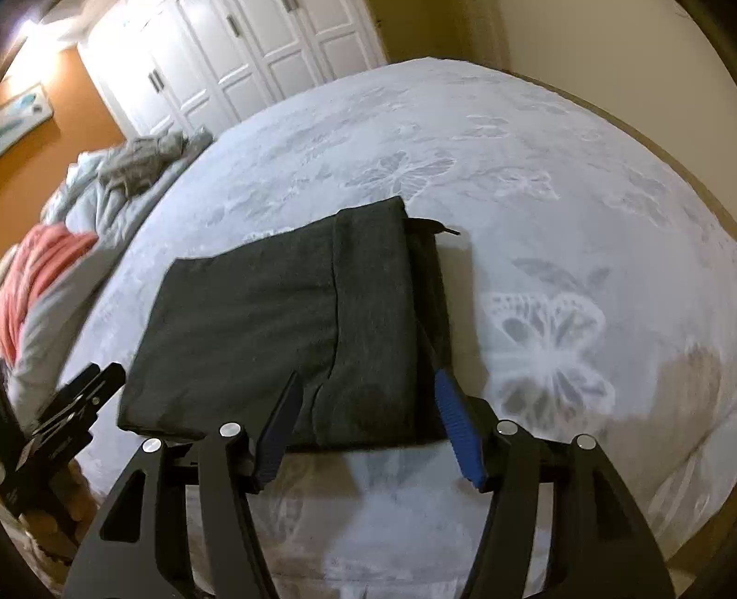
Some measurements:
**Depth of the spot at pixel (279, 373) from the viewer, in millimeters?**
171 millimeters

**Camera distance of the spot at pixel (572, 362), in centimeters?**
13.6 centimeters

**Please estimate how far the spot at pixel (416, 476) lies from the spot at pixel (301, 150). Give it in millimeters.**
561 millimeters

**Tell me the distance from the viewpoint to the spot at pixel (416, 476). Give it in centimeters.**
13.1 centimeters

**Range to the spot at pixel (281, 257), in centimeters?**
22.7 centimeters

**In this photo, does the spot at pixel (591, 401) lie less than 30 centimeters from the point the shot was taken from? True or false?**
true

